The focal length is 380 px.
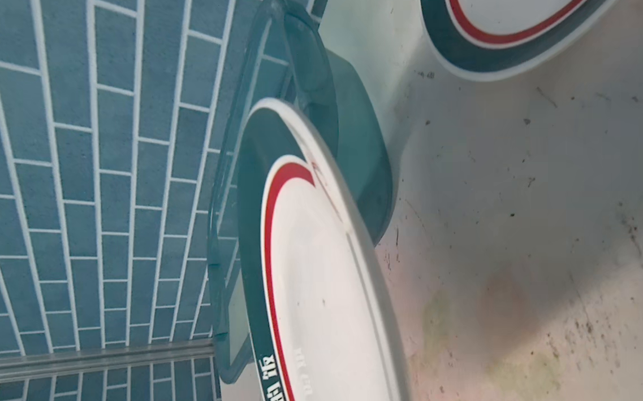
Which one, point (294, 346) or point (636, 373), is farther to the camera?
point (294, 346)

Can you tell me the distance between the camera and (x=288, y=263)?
19.8 cm

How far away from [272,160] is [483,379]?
0.560 ft

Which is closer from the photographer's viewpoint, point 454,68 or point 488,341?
point 488,341

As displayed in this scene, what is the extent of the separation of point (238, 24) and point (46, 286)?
21.48 inches

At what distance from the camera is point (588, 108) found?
0.17m

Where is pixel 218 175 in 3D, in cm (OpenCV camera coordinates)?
(-13.8, -2.8, 60.0)

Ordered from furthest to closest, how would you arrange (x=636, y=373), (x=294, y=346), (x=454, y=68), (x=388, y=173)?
1. (x=388, y=173)
2. (x=454, y=68)
3. (x=294, y=346)
4. (x=636, y=373)

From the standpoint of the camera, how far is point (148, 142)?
60.1 cm

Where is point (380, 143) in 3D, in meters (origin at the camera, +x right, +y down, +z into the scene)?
(0.053, -0.044, 0.328)

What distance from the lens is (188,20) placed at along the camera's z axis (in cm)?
51.1

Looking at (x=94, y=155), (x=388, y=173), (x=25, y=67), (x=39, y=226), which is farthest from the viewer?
(x=39, y=226)

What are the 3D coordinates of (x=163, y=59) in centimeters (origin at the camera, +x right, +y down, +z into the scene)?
(-17.7, -15.2, 53.1)

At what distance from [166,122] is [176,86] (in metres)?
0.05

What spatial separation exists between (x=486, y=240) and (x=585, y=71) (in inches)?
3.92

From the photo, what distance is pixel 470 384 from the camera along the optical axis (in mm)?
220

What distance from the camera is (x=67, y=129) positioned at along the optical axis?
569 millimetres

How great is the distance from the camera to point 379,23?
0.36 m

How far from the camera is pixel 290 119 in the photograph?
121 millimetres

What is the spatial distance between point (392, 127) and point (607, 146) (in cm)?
18.7

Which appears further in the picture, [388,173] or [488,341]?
[388,173]

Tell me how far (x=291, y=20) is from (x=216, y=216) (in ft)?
1.03

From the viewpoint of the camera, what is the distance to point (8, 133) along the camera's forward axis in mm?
559
